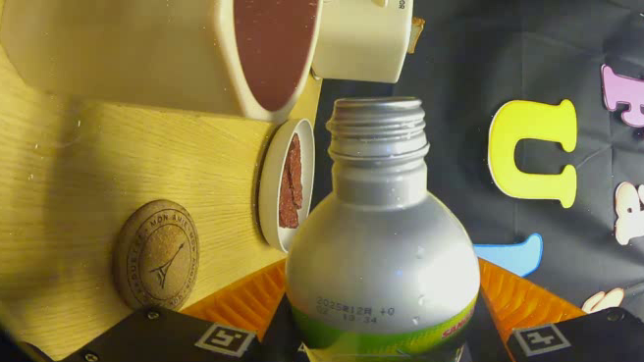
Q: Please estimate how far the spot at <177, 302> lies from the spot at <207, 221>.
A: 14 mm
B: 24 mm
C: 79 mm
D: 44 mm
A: C
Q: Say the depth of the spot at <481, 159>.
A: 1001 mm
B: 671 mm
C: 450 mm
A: B
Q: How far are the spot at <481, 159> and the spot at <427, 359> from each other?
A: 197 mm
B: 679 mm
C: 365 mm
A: B
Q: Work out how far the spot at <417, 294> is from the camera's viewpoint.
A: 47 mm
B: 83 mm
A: B
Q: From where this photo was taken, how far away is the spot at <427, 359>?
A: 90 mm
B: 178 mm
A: A
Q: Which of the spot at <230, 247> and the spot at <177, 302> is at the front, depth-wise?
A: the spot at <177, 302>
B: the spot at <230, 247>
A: A
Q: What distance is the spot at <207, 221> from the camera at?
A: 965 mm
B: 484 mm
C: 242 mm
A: C
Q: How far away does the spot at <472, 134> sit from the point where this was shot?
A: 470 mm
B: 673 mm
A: B
